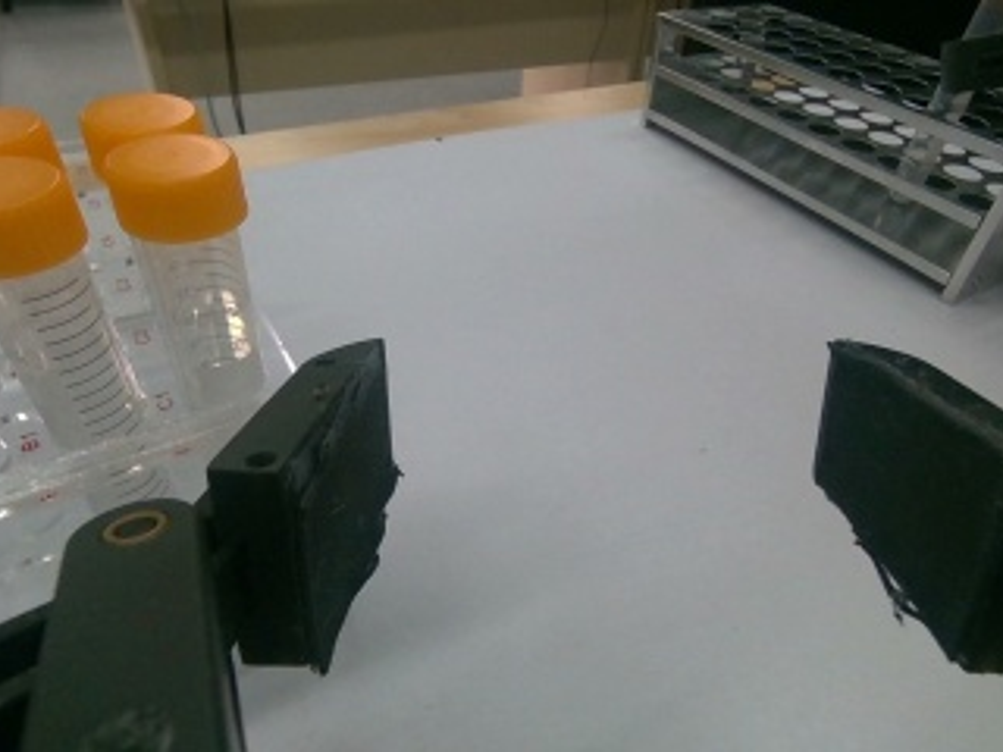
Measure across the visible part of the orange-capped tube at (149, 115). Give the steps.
Actual size: about 2.0 cm
Opposite edges: (85, 142), (186, 101)
Size in the image = sqrt((186 - 85)^2 + (142 - 101)^2) = 109 px
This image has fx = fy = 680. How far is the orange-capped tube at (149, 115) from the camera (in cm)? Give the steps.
Distance = focal length * actual size / size in the image = 680 * 2.0 / 109 = 12.5 cm
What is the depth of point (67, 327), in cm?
11.4
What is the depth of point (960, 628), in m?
0.075
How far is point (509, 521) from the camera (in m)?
0.212
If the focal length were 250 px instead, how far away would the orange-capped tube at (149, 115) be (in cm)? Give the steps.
Distance = focal length * actual size / size in the image = 250 * 2.0 / 109 = 4.6 cm
